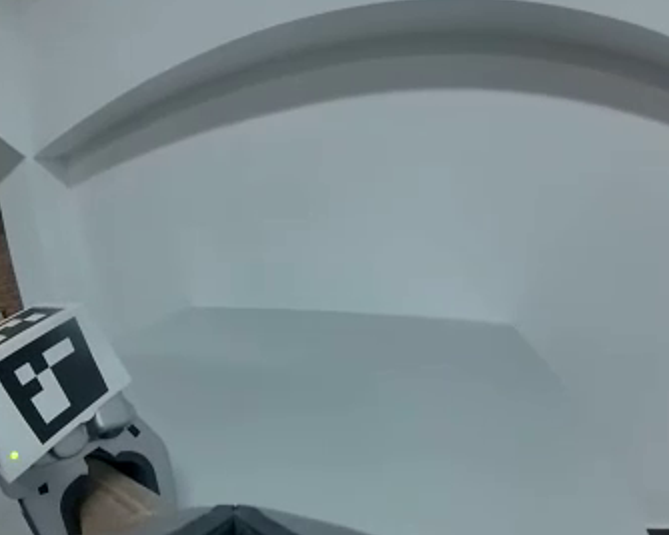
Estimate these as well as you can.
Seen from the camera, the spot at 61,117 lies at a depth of 83.5 cm.
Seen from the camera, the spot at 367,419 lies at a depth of 39.2 cm.
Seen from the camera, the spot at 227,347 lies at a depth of 63.2 cm.
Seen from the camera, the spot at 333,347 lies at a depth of 63.8 cm.
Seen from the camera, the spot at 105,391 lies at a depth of 13.0 cm.
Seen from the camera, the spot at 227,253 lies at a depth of 94.3 cm.
